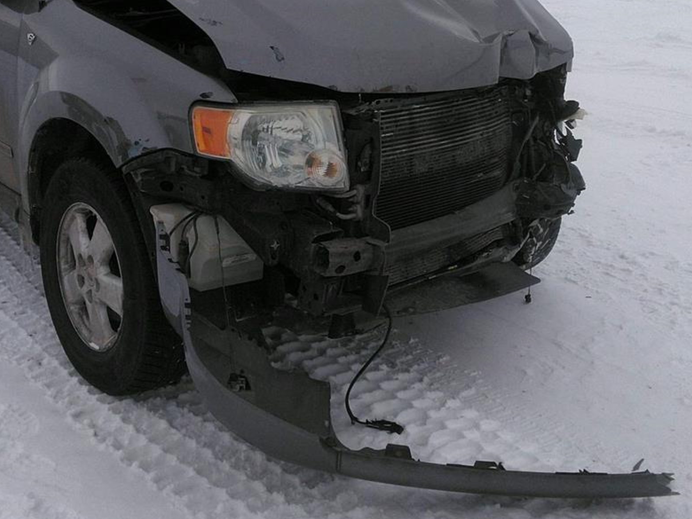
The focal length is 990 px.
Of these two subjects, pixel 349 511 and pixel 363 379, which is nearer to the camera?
pixel 349 511

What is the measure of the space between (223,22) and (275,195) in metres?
0.57

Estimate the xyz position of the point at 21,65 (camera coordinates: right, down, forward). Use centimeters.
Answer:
(-126, -75, 373)

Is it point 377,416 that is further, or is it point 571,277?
point 571,277

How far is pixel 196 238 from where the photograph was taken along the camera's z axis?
3040 mm

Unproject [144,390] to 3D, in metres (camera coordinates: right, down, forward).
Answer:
(-0.71, 0.46, 3.49)

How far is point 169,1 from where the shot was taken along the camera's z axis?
10.3 feet

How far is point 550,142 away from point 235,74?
1.39m

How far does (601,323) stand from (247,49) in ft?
6.91

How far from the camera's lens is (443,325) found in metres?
4.23

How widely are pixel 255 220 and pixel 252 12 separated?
0.66 m

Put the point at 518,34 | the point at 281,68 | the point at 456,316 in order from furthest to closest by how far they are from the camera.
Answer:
the point at 456,316 → the point at 518,34 → the point at 281,68

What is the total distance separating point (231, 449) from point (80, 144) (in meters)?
1.21

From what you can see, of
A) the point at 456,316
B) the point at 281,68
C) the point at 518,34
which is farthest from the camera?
the point at 456,316

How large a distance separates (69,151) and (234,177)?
2.95 ft

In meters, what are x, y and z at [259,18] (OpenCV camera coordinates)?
(-0.27, -0.76, 3.04)

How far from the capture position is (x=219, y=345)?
3.05 metres

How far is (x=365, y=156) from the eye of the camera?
10.2 ft

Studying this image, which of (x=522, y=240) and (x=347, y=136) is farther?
(x=522, y=240)

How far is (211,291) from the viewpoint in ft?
10.2

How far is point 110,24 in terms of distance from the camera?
10.9ft

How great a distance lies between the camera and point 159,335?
333 cm

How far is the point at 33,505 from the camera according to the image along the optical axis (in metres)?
3.03
